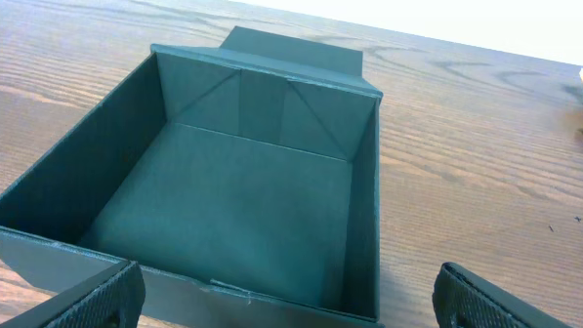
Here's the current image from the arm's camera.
Q: Along the viewing direction, how far away is the spot at column 290, row 134?
A: ~12.0 inches.
Q: The spot at column 419, row 318 further away than the spot at column 378, row 17?
A: No.
Q: Please tell me the depth of the spot at column 516, row 234 as seen from the camera.
A: ~11.1 inches.
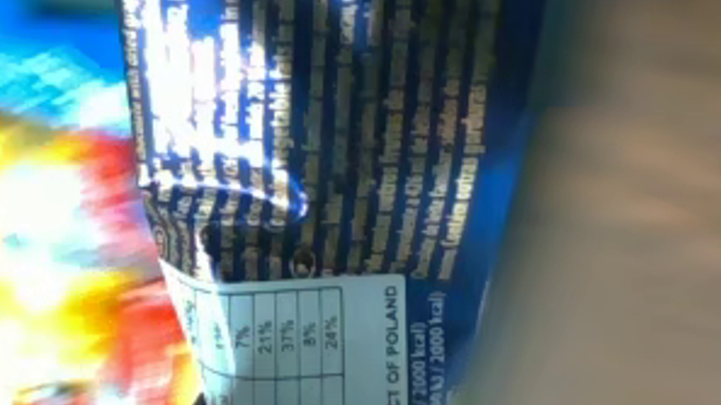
Q: Along the viewing direction, how far away is the spot at column 629, row 32?
A: ~8.3 inches.
Q: The spot at column 535, row 289 further away than the spot at column 311, row 241?
A: Yes.
Q: Please tell me the depth of the spot at column 294, row 27 as seen from the camera.
A: ~2.5 inches.
